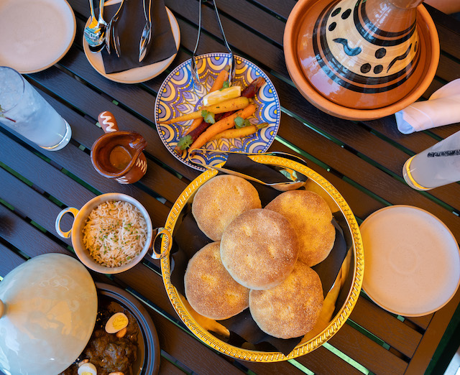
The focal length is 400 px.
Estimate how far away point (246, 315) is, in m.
0.59
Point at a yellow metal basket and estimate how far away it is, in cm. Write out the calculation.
Location: (347, 266)
Edges: (167, 294), (360, 241)
Apparent span = √((360 − 167)² + (294 − 241)²) = 200 px
Physical span ≈ 29.4 cm
Depth = focal length × physical span / apparent span = 400 × 29.4 / 200 = 58.8 cm
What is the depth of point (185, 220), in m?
0.61
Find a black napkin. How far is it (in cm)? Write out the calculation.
Location: (198, 240)
Edges: (226, 162), (286, 355)
Apparent span = √((286 − 226)² + (355 − 162)²) = 202 px
Physical span ≈ 29.6 cm
Depth = focal length × physical span / apparent span = 400 × 29.6 / 202 = 58.6 cm
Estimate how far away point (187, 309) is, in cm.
59.0
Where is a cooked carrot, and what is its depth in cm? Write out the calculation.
Location: (213, 109)
Edges: (160, 123), (249, 100)
Apparent span = √((249 − 160)² + (123 − 100)²) = 92 px
Physical span ≈ 15.3 cm
Depth = focal length × physical span / apparent span = 400 × 15.3 / 92 = 66.5 cm
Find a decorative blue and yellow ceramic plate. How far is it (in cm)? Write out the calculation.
Location: (190, 102)
Edges: (156, 103), (279, 110)
Apparent span = √((279 − 156)² + (110 − 103)²) = 123 px
Physical span ≈ 21.0 cm
Depth = focal length × physical span / apparent span = 400 × 21.0 / 123 = 68.3 cm
